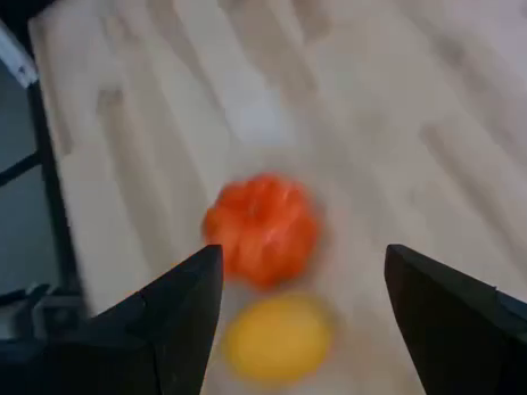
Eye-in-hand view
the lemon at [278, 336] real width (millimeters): 67
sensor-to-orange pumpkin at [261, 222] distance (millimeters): 238
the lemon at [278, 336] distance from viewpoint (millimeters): 220
